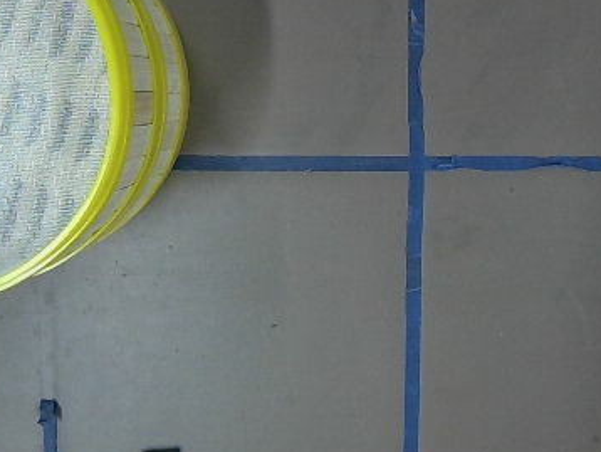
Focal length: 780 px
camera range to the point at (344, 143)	49.8 cm
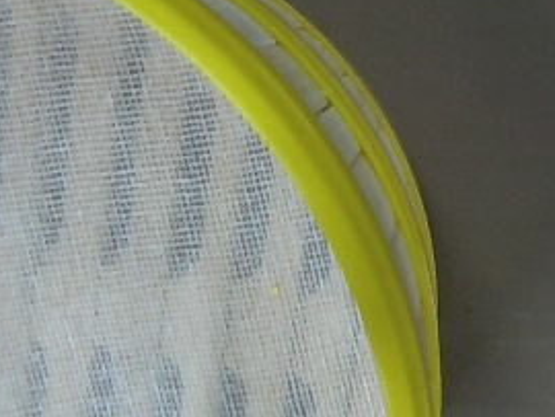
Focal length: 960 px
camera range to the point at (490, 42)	25.5 cm
